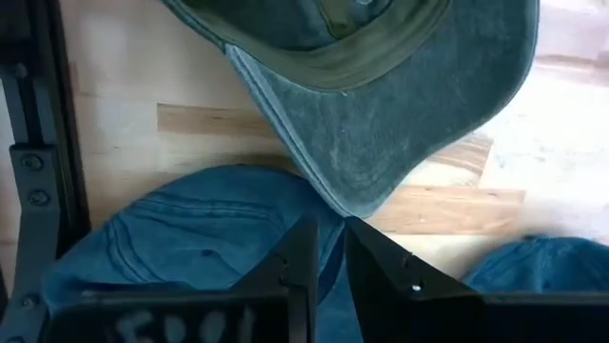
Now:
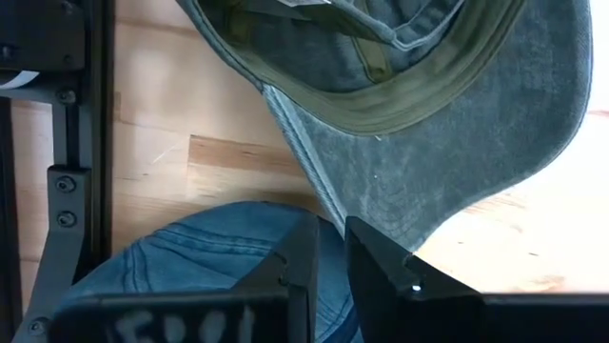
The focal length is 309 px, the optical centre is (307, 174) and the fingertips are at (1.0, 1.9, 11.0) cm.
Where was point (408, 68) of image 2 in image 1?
[369, 21]
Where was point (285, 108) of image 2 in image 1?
[249, 67]
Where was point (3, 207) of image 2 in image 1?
out of view
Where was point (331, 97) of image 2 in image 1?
[295, 55]
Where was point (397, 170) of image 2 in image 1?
[364, 123]
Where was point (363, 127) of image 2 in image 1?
[328, 83]
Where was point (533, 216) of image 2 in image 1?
[491, 159]
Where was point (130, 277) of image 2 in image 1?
[114, 247]
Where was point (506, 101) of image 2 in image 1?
[463, 50]
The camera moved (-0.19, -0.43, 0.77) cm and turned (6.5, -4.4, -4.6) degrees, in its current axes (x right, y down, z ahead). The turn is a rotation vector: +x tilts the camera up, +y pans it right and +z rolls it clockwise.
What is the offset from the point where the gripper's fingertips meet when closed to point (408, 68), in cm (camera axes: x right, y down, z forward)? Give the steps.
In image 1: (369, 21)
Lens distortion: small
With the camera's turn undone = (369, 21) rotated by (-6.5, 4.4, 4.6) degrees = (401, 66)
Parallax in x = 401 - 408 = -7 px, too small to triangulate
Depth ≈ 19.1 cm
Right of the camera = (x - centre x) * depth / focal length = (408 - 307) * 19.1 / 309 = 6.2 cm
Down from the camera = (y - centre y) * depth / focal length = (68 - 174) * 19.1 / 309 = -6.6 cm
Offset = (right, down, depth) - fingertips = (6.2, -6.6, 19.1) - (1.0, 1.9, 11.0) = (5.2, -8.5, 8.1) cm
Would the fingertips close on that exact spot? no
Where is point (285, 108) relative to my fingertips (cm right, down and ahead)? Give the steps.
In image 1: (249, 67)
Lens distortion: small
With the camera's turn undone = (249, 67) rotated by (-6.5, 4.4, 4.6) degrees = (282, 103)
Parallax in y = 103 - 108 = -5 px, too small to triangulate
Depth ≈ 11.9 cm
Right of the camera = (x - centre x) * depth / focal length = (285 - 307) * 11.9 / 309 = -0.8 cm
Down from the camera = (y - centre y) * depth / focal length = (108 - 174) * 11.9 / 309 = -2.5 cm
Offset = (right, down, depth) - fingertips = (-0.8, -2.5, 11.9) - (1.0, 1.9, 11.0) = (-1.8, -4.4, 0.9) cm
Would the fingertips close on that exact spot? no
